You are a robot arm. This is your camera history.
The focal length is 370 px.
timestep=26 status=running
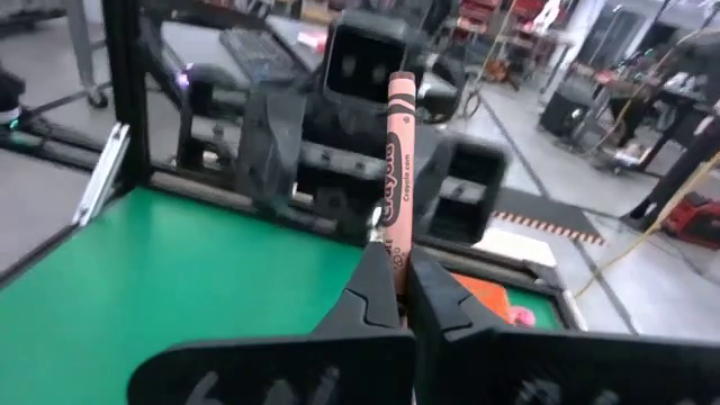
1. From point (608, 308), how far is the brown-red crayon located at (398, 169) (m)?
2.49 m.
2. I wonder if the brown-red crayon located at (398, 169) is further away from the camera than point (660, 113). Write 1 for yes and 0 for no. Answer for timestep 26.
0
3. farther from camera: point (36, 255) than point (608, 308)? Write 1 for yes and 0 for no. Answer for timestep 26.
0
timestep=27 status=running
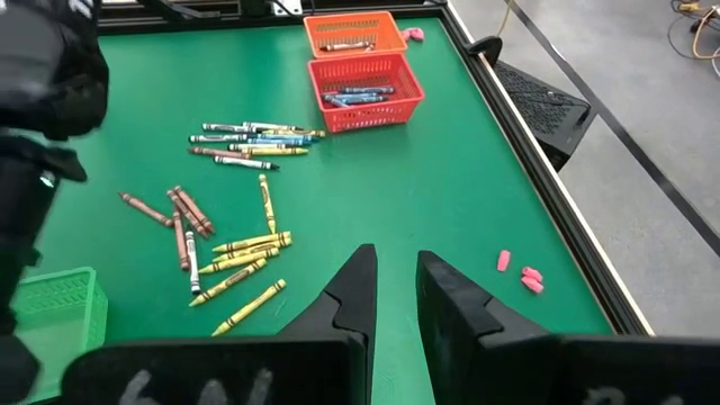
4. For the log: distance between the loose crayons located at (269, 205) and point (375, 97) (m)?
0.26 m.
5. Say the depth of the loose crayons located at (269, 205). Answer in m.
0.47 m.
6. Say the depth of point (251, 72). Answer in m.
0.63 m.
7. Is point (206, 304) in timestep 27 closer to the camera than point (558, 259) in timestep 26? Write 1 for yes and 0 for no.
1
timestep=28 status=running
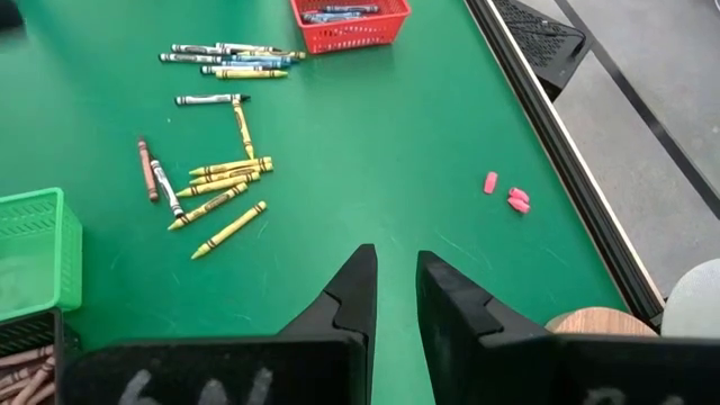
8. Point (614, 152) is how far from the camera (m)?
1.62 m.
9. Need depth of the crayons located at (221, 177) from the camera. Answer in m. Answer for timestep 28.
0.41 m.
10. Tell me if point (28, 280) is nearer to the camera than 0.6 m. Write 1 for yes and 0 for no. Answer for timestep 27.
1
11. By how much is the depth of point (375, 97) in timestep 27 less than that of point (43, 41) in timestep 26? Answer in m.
2.23 m.
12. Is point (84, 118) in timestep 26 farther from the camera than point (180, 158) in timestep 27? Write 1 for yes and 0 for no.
1
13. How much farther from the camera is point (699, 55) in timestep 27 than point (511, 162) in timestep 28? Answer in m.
1.99 m.
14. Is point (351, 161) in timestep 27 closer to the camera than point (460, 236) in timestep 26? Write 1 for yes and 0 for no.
0
